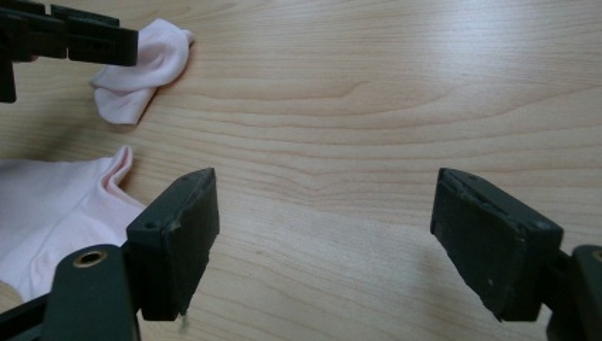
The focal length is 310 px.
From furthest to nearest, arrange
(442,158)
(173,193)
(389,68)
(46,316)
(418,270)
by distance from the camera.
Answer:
(389,68) > (442,158) > (418,270) > (173,193) > (46,316)

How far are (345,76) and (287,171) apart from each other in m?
0.07

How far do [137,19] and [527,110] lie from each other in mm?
342

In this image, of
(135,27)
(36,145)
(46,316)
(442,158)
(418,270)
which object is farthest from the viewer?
(135,27)

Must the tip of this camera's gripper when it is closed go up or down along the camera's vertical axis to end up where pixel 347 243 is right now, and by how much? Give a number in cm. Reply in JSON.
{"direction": "down", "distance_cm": 2.5}

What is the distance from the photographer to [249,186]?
0.531 ft

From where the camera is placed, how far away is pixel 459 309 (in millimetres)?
109

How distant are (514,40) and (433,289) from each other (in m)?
0.15

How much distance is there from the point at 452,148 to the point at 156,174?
163 millimetres

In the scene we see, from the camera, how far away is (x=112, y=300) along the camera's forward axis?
52 mm

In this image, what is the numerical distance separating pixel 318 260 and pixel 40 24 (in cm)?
18.3

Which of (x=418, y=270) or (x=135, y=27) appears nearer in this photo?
(x=418, y=270)

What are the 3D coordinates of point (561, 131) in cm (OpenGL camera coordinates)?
(11.5, 1.7, -13.5)

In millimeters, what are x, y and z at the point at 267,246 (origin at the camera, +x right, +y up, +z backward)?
(-15, -35, -141)

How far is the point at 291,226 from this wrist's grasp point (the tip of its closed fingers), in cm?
3.9

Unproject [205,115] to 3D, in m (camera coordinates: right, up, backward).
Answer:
(-0.062, 0.036, -0.202)

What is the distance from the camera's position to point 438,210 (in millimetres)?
95

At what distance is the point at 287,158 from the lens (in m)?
0.17

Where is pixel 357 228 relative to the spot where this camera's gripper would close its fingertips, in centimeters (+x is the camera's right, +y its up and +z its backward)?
(1.6, -1.9, -2.3)

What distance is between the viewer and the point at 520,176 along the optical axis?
129 millimetres

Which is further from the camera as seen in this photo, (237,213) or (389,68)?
(389,68)

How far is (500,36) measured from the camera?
17.4 centimetres

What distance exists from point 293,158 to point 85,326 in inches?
4.92

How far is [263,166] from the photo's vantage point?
0.546 feet

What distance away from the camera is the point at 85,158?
0.21 m

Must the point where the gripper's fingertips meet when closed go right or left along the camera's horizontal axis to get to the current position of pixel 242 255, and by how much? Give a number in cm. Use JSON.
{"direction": "left", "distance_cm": 3.6}
